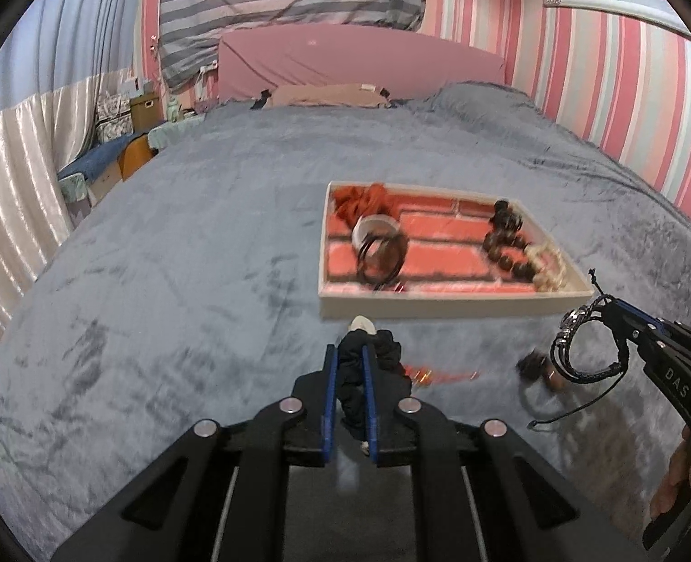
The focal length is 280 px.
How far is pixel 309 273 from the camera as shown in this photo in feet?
0.981

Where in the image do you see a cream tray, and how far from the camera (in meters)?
(438, 303), 0.238 meters

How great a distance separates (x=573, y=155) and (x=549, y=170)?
12.5 cm

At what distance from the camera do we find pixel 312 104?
4.004 feet

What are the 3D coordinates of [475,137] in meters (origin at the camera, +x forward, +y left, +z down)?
(0.943, -0.527, -0.583)

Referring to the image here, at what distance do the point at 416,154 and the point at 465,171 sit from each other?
0.136 m

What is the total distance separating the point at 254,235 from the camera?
1.141ft

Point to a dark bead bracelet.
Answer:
(541, 371)

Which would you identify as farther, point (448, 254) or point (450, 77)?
point (450, 77)

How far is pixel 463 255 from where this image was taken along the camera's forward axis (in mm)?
338

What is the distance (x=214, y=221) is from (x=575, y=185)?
0.880 meters

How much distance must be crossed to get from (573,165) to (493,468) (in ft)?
3.124

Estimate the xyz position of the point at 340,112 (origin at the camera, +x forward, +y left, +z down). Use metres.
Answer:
(1.072, 0.023, -0.740)

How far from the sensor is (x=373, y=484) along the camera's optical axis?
0.149 meters

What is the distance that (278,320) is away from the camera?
0.249m

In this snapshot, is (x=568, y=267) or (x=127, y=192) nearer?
(x=568, y=267)

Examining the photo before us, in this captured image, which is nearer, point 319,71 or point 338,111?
point 338,111

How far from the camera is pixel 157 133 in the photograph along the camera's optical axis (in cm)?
127.1

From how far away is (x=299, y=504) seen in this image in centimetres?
13.6

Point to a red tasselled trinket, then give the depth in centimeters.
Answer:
(434, 376), 21.2 centimeters

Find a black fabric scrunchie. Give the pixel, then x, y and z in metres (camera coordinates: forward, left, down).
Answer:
(386, 351), at (0.123, -0.019, 0.032)

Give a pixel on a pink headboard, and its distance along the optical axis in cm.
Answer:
[361, 62], 135.9 cm
